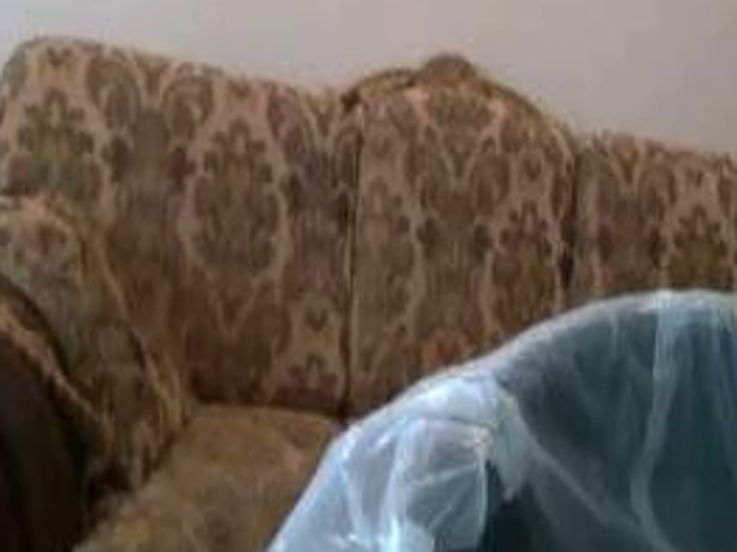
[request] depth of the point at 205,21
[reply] 2.16 m
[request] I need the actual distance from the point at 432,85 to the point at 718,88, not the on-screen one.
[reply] 0.91 m
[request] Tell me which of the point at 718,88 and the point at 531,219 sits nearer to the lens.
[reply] the point at 531,219
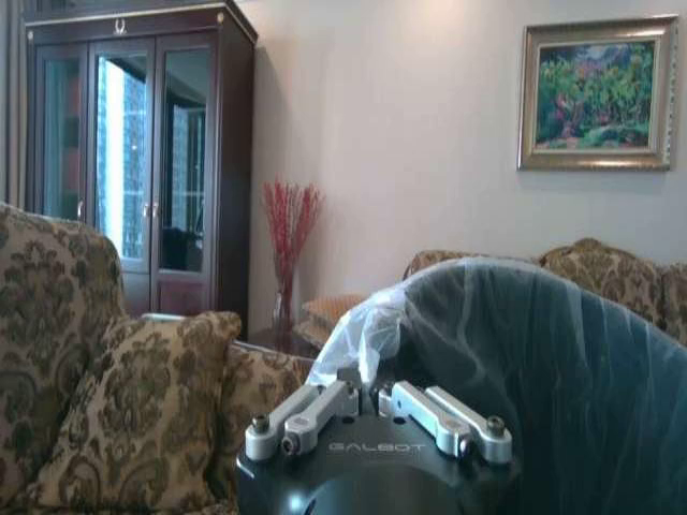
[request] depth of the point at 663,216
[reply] 2.03 m
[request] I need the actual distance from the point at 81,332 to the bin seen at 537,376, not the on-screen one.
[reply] 1.19 m
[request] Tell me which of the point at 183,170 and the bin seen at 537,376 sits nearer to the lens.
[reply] the bin seen at 537,376
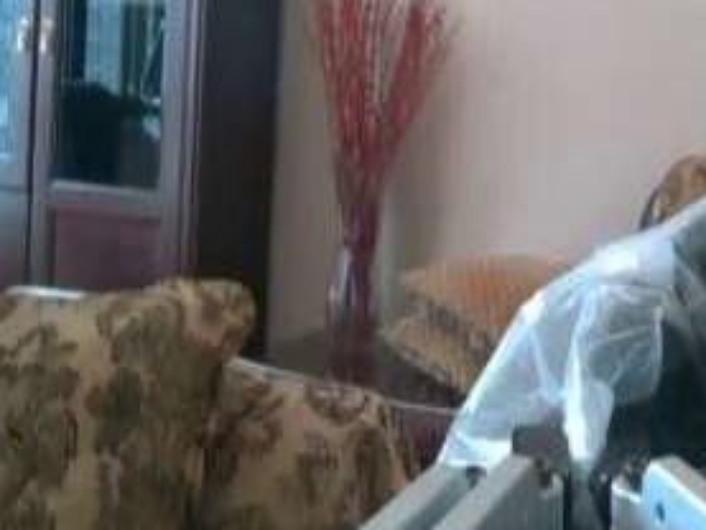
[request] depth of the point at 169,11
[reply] 2.25 m
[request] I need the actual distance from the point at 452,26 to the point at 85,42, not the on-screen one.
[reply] 0.99 m
